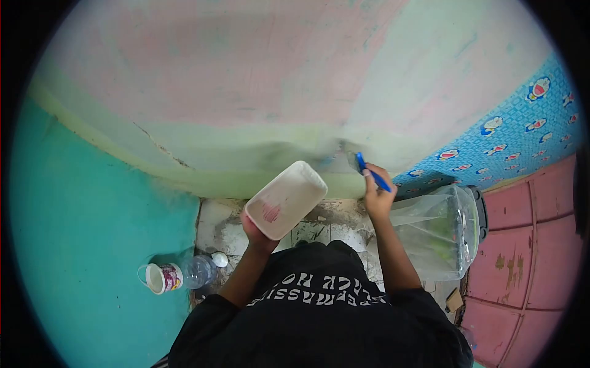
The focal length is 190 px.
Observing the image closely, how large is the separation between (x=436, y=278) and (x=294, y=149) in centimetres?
86.4

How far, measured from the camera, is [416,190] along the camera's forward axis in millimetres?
1148

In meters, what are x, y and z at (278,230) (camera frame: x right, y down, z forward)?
(-0.051, 0.098, 0.460)

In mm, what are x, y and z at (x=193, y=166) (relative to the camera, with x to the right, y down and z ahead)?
(-475, -111, 745)

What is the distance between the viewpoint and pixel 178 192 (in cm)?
101.7

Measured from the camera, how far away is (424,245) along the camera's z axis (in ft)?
2.647

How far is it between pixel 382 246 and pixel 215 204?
147.7 cm

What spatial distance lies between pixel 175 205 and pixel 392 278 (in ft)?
3.950

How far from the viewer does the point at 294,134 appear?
53.8 cm

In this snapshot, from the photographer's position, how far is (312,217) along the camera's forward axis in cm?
150.1

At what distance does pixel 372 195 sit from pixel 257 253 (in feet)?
1.003

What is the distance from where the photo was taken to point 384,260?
40.1cm

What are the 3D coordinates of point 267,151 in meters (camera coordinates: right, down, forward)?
(-0.109, -0.137, 0.634)

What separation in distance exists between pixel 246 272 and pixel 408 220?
77.0 centimetres

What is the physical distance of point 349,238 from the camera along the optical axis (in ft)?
4.783

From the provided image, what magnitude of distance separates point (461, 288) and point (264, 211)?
236.7 cm

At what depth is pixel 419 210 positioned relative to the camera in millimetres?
727

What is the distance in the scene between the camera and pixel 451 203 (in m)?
0.577
